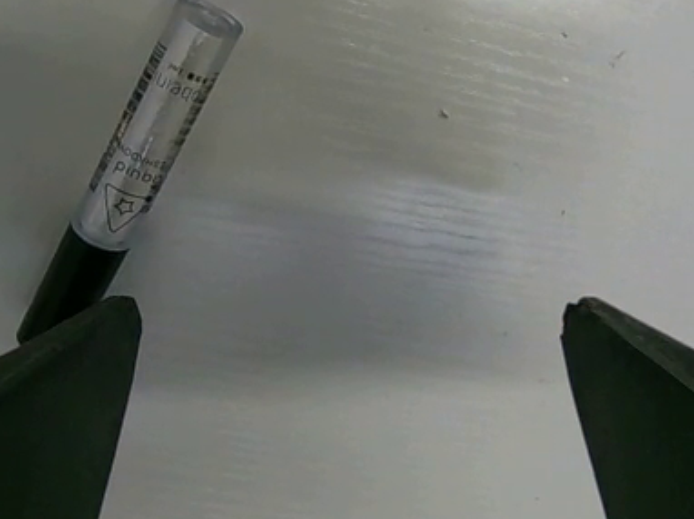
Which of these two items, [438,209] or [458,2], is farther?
[438,209]

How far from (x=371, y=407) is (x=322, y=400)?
0.046ft

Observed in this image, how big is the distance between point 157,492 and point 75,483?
0.318ft

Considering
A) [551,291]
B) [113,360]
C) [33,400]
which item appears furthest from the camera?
[551,291]

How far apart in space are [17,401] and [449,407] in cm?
13.1

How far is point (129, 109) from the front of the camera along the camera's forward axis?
0.147 metres

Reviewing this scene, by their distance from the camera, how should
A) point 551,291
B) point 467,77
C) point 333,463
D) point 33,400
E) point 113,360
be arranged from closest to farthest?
point 33,400
point 113,360
point 467,77
point 551,291
point 333,463

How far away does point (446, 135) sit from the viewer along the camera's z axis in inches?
6.42

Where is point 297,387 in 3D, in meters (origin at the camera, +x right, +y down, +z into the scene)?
(-0.013, 0.034, 0.195)

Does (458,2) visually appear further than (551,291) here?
No

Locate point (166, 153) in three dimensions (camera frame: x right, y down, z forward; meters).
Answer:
(-0.038, -0.022, 0.148)

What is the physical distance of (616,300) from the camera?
19.1 centimetres

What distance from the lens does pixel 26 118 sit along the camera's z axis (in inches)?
5.98

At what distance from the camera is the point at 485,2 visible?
0.487 ft

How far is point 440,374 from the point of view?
198mm

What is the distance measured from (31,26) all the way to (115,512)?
0.455 ft

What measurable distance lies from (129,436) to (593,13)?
159 millimetres

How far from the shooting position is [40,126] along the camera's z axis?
15.3cm

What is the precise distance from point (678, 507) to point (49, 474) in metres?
0.090

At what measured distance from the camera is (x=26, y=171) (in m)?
0.158

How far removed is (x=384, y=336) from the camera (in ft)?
0.623

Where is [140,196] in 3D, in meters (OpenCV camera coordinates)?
(-0.044, -0.013, 0.152)

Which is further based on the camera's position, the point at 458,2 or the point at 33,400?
the point at 458,2
